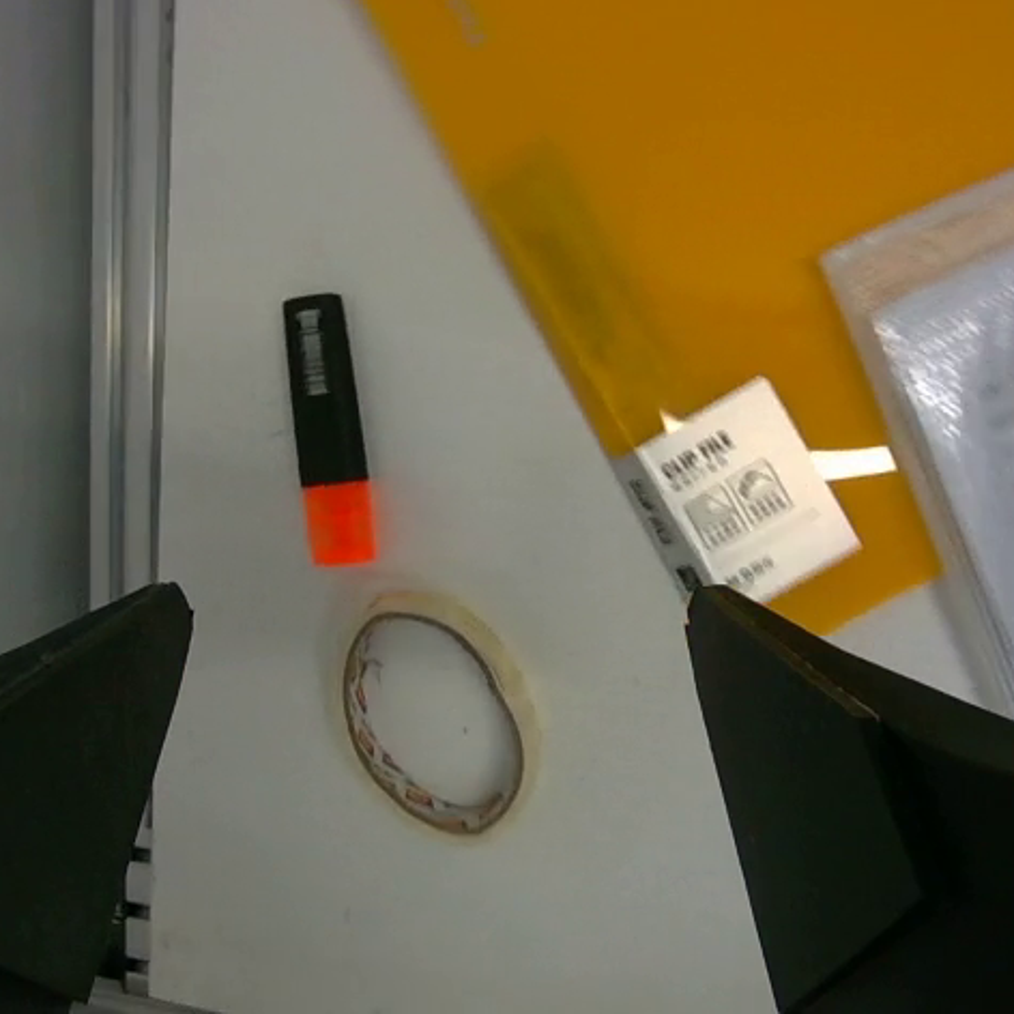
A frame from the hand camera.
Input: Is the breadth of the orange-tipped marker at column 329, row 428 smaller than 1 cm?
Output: no
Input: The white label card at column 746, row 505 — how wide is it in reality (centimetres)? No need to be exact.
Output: around 6 cm
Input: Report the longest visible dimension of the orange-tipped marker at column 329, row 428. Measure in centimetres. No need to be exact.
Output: around 10 cm
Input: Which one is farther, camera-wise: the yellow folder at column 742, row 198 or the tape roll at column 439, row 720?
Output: the tape roll
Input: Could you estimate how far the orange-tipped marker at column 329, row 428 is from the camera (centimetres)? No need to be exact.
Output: around 32 cm
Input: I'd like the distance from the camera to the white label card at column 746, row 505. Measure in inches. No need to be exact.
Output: around 12 in
